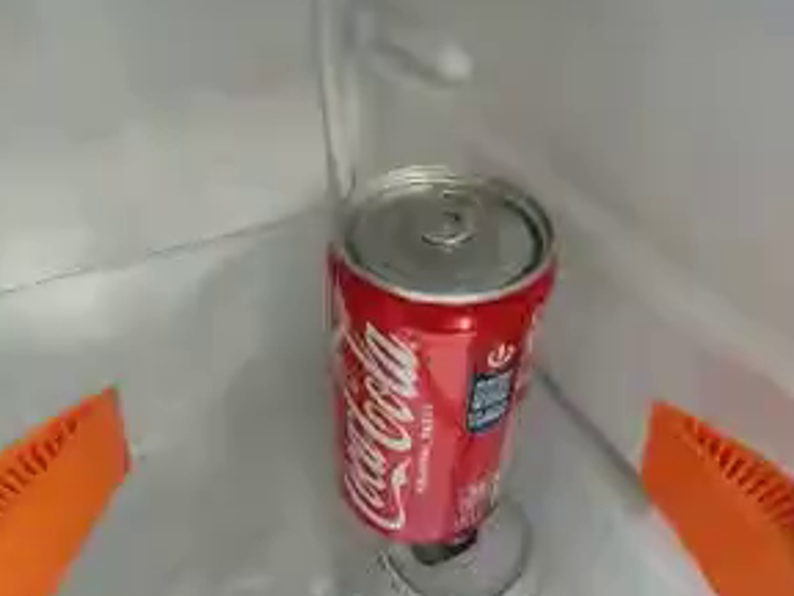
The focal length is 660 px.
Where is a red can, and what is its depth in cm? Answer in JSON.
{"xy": [442, 255], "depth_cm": 15.3}
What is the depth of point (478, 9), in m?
0.228
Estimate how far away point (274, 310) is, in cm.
37.7
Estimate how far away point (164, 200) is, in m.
0.318
